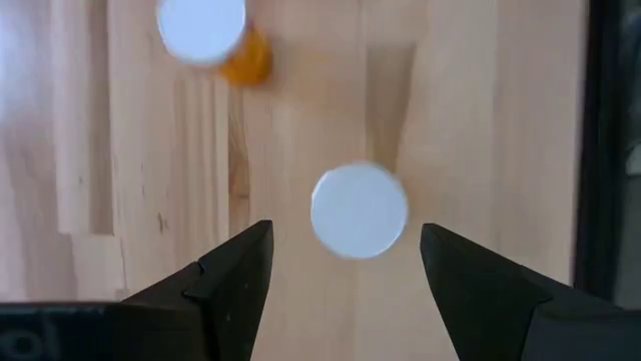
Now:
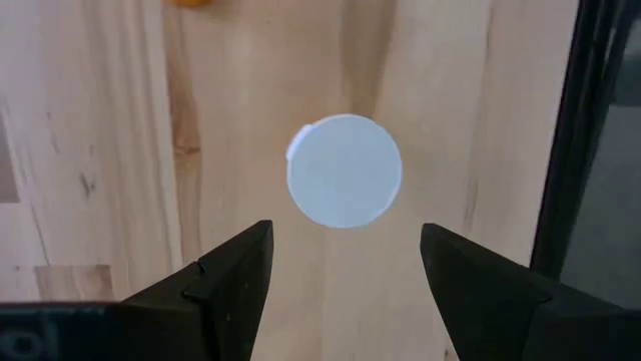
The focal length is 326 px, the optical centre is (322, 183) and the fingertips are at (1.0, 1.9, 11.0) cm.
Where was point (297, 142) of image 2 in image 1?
[319, 186]
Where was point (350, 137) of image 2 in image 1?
[360, 180]
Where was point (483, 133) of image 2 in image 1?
[501, 176]
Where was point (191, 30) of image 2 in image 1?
[249, 103]
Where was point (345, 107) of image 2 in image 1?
[369, 158]
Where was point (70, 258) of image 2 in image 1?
[142, 283]
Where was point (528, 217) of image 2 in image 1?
[560, 250]
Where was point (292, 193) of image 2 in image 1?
[314, 225]
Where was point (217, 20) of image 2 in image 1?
[270, 95]
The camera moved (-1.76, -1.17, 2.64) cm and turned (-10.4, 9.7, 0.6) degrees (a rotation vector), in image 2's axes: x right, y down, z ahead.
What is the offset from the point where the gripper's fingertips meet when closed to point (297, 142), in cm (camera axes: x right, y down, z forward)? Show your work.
Match in image 1: (319, 186)
Lens distortion: small
Without the rotation = (319, 186) rotated by (10.4, -9.7, -0.6) degrees = (262, 126)
Disparity in x = 262 - 297 = -35 px
Pixels from centre = 262 - 322 = -60 px
Depth = (focal length * move right - pixels from centre * move ahead) / disparity = (326 * (-1.76) - (-60) * 2.64) / (-35) = (-573.76 - (-158.4)) / (-35) = -415.36 / (-35) = 11.9 cm
Right of the camera = (x - centre x) * depth / focal length = (297 - 322) * 11.9 / 326 = -0.9 cm
Down from the camera = (y - centre y) * depth / focal length = (142 - 183) * 11.9 / 326 = -1.5 cm
From the fingertips = (right, down, depth) - fingertips = (-0.9, -1.5, 11.9) - (1.0, 1.9, 11.0) = (-1.9, -3.4, 0.9) cm
Is that point where the fingertips would close? no
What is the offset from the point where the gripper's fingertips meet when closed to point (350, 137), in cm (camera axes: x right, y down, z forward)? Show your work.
Match in image 1: (360, 180)
Lens distortion: small
Without the rotation = (360, 180) rotated by (10.4, -9.7, -0.6) degrees = (304, 120)
Disparity in x = 304 - 350 = -46 px
Pixels from centre = 304 - 322 = -18 px
Depth = (focal length * move right - pixels from centre * move ahead) / disparity = (326 * (-1.76) - (-18) * 2.64) / (-46) = (-573.76 - (-47.52)) / (-46) = -526.24 / (-46) = 11.4 cm
Right of the camera = (x - centre x) * depth / focal length = (350 - 322) * 11.4 / 326 = 1.0 cm
Down from the camera = (y - centre y) * depth / focal length = (137 - 183) * 11.4 / 326 = -1.6 cm
From the fingertips = (right, down, depth) - fingertips = (1.0, -1.6, 11.4) - (1.0, 1.9, 11.0) = (0.0, -3.5, 0.4) cm
Is that point where the fingertips would close? no
